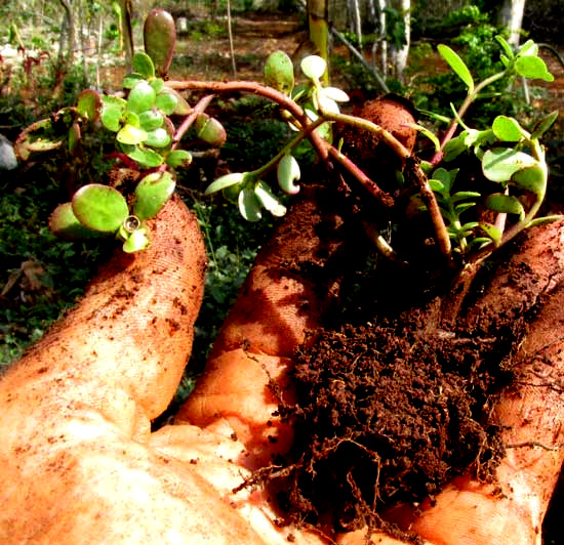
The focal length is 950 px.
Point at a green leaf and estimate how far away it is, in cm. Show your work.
Pixel: (160, 39)
Endpoints: (158, 8), (162, 75)
Size in the image = √((162 - 158)² + (75 - 8)²) = 67 px
Physical size ≈ 1.7 cm
Depth = focal length × physical size / size in the image = 950 × 1.7 / 67 = 24.1 cm
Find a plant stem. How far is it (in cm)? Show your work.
Pixel: (259, 92)
Endpoints: (171, 80), (327, 152)
Size in the image = √((327 - 171)² + (152 - 80)²) = 172 px
Physical size ≈ 4.6 cm
Depth = focal length × physical size / size in the image = 950 × 4.6 / 172 = 25.4 cm
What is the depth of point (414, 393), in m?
0.243
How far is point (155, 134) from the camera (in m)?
0.235
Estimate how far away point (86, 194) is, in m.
0.230
